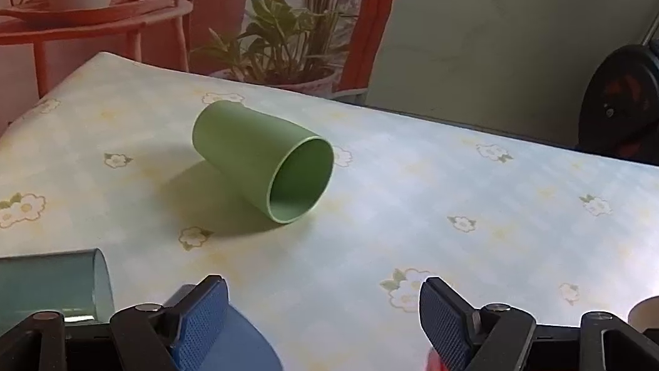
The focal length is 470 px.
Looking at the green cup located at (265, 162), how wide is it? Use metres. About 0.06 m
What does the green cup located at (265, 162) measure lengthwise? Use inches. About 4 in
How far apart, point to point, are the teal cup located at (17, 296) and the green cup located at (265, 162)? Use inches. About 7 in
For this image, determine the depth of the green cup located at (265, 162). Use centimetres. About 32 cm
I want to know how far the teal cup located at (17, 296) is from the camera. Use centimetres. About 19 cm
